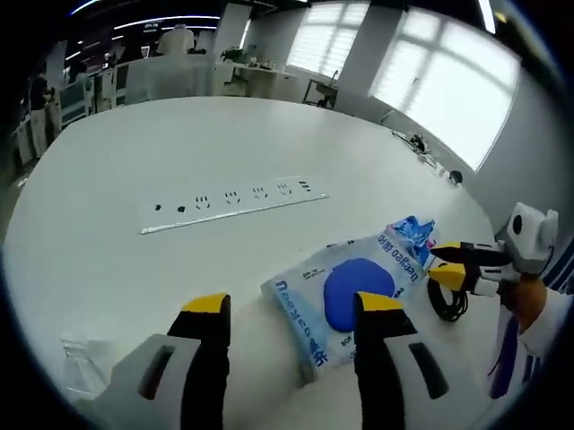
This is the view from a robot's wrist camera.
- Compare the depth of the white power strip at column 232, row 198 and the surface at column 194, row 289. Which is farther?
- The white power strip at column 232, row 198
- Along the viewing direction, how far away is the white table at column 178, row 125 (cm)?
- Approx. 36 cm
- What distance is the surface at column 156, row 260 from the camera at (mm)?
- Approx. 156 mm
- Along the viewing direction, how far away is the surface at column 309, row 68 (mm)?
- Approx. 2877 mm
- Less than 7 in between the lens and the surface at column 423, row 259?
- No
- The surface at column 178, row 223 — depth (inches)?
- Approx. 8 in
